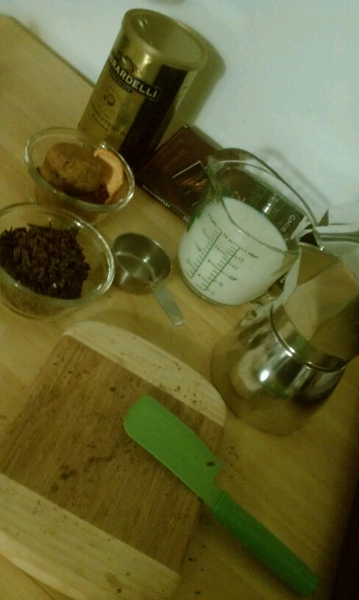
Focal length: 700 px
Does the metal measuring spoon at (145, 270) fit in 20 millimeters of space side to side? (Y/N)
N.

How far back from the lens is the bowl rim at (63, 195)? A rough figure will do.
~600 millimeters.

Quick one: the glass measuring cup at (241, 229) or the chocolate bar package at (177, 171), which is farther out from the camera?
The chocolate bar package.

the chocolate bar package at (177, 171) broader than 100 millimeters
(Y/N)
N.

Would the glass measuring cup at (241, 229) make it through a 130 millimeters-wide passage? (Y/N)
Y.

